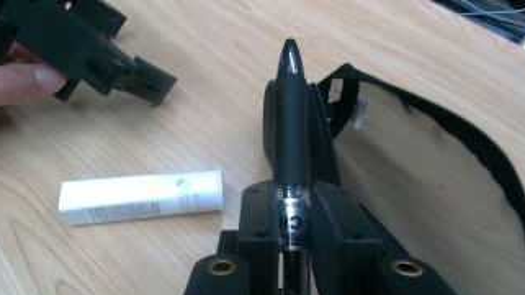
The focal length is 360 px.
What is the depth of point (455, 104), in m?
0.311
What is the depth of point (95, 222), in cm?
20.1
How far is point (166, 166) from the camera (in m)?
0.236
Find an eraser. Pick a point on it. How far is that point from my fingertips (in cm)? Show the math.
Where the fingertips would meet: at (285, 216), depth ~ 11.2 cm
Eraser: at (110, 200), depth ~ 19.4 cm
Ahead = object depth - fingertip depth = 19.4 - 11.2 = 8.2 cm
Right of the fingertips ~ -8.9 cm
Down from the fingertips ~ -0.4 cm
Straight-line distance = sqrt(ahead**2 + right**2 + down**2) = sqrt(8.2**2 + (-8.9)**2 + (-0.4)**2) = 12.1 cm
